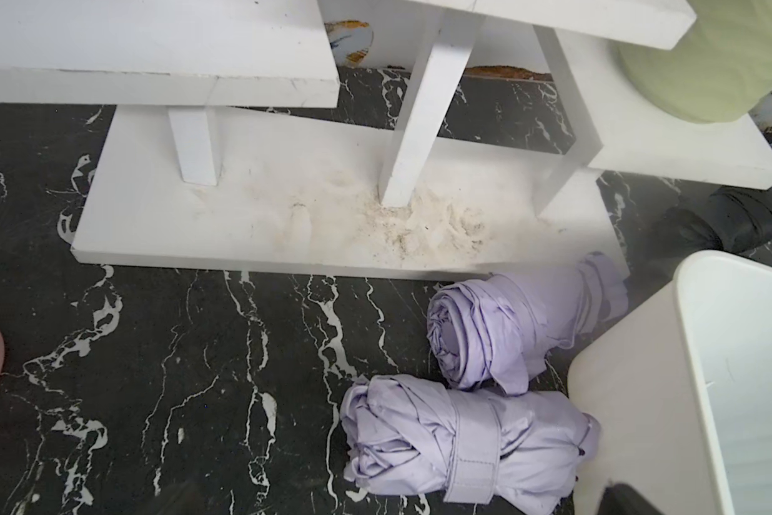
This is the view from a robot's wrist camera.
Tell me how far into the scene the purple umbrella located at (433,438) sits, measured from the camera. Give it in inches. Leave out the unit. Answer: 9.5
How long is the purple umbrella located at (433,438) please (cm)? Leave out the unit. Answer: 15.0
